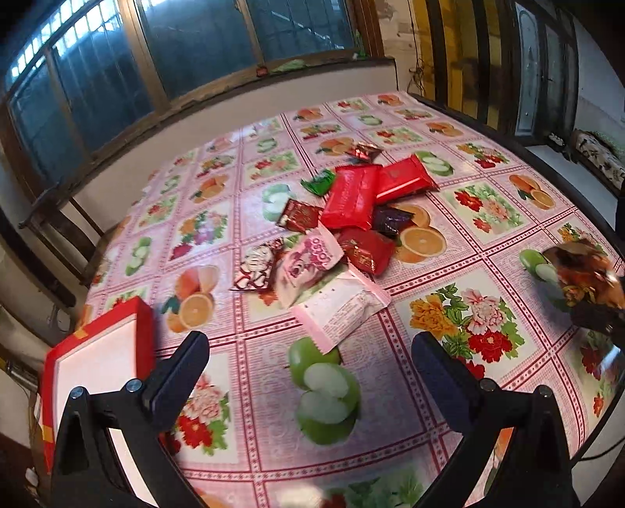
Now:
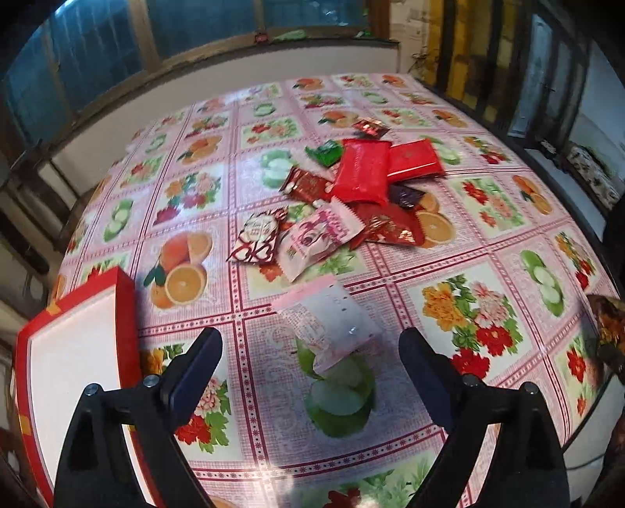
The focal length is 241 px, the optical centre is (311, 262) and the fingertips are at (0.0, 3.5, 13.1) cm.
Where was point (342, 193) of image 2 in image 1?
[329, 221]
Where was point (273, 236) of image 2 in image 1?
[268, 266]
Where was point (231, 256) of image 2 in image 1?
[234, 285]
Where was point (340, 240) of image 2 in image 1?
[325, 267]
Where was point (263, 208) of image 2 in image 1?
[264, 240]
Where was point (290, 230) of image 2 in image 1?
[283, 260]
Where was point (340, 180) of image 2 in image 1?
[329, 208]
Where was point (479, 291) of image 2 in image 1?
[471, 298]
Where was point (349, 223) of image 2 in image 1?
[332, 250]
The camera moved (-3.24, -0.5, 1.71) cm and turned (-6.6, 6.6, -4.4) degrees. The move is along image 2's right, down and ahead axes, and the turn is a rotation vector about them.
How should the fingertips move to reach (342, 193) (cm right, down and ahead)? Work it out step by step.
In image 1: (329, 221)
Lens distortion: small
Without the rotation = (329, 221) rotated by (6.6, -6.6, 4.4) degrees = (306, 192)
Shift in x = 306 - 342 = -36 px
Pixels from centre = 306 - 311 = -5 px
Depth = (focal length * move right - pixels from centre * move ahead) / shift = (241 * (-3.24) - (-5) * 1.71) / (-36) = (-780.84 - (-8.55)) / (-36) = -772.29 / (-36) = 21.5 cm
Right of the camera ≈ 2.9 cm
Down from the camera ≈ -6.4 cm
Offset = (right, down, depth) - fingertips = (2.9, -6.4, 21.5) - (0.0, 3.5, 13.1) = (2.9, -9.9, 8.4) cm
Would closing now pinch that exact spot? no
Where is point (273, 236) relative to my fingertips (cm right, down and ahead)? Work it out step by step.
In image 1: (268, 266)
Lens distortion: small
Without the rotation = (268, 266) rotated by (6.6, -6.6, 4.4) degrees = (239, 233)
Shift in x = 239 - 273 = -34 px
Pixels from centre = 239 - 311 = -72 px
Depth = (focal length * move right - pixels from centre * move ahead) / shift = (241 * (-3.24) - (-72) * 1.71) / (-34) = (-780.84 - (-123.12)) / (-34) = -657.72 / (-34) = 19.3 cm
Right of the camera = (x - centre x) * depth / focal length = (273 - 311) * 19.3 / 241 = -3.0 cm
Down from the camera = (y - centre y) * depth / focal length = (236 - 262) * 19.3 / 241 = -2.1 cm
Offset = (right, down, depth) - fingertips = (-3.0, -2.1, 19.3) - (0.0, 3.5, 13.1) = (-3.0, -5.6, 6.2) cm
Would closing now pinch that exact spot? no
